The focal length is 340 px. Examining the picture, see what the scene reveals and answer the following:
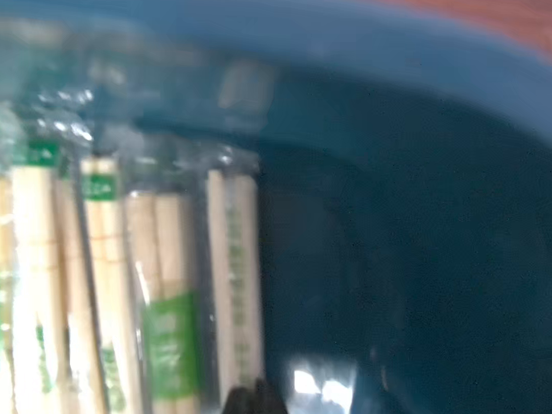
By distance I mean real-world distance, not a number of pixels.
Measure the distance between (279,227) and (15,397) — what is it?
0.258 ft

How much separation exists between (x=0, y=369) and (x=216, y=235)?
0.203 ft

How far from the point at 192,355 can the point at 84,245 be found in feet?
0.123

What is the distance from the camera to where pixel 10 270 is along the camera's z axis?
0.074 meters

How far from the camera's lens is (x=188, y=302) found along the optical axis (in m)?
0.085

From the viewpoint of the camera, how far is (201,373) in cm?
8.9

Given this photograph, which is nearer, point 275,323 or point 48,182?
point 48,182

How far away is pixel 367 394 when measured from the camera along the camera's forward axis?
4.08 inches

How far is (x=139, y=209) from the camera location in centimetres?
7.9

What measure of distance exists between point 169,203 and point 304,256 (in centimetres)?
4.0

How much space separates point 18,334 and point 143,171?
0.048 m

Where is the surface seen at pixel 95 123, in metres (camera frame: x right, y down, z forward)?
(-0.043, -0.019, 0.077)

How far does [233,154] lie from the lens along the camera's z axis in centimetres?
8.8

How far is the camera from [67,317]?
7.9 centimetres

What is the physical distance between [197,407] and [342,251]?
5.5 cm

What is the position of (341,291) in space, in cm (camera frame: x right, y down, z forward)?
(1.8, 2.2, 10.0)

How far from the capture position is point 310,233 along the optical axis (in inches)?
3.81

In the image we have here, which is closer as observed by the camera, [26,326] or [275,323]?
[26,326]

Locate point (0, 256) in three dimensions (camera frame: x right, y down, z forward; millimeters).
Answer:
(-65, 11, 74)

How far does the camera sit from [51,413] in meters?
0.080
